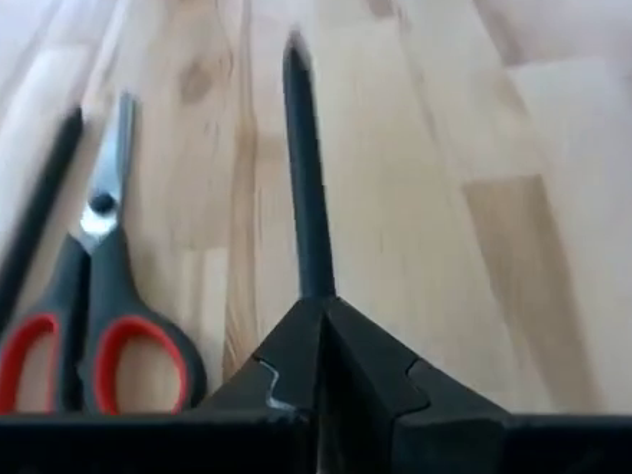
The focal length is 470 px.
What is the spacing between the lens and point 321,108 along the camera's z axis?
0.23 m

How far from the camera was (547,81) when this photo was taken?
0.23 metres

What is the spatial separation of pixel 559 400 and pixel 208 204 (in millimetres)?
146

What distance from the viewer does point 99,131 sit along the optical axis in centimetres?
23.6

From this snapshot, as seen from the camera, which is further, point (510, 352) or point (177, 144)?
point (177, 144)

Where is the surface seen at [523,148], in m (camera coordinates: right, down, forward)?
(0.087, -0.037, 0.202)

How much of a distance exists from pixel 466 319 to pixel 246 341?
0.247ft

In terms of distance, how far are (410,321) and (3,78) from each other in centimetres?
28.3

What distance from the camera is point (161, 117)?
0.24 m

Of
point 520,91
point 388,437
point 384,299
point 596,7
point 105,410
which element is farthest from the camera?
point 596,7

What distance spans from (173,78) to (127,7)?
0.10 m

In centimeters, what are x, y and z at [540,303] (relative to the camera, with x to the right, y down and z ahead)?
(7.5, 2.3, 16.1)

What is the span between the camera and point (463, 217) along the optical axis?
18.4 centimetres

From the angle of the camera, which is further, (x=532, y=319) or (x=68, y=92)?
(x=68, y=92)

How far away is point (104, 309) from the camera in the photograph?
0.17 metres

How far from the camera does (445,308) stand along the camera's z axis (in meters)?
0.16

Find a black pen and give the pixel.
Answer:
(305,194)

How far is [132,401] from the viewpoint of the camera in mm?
151
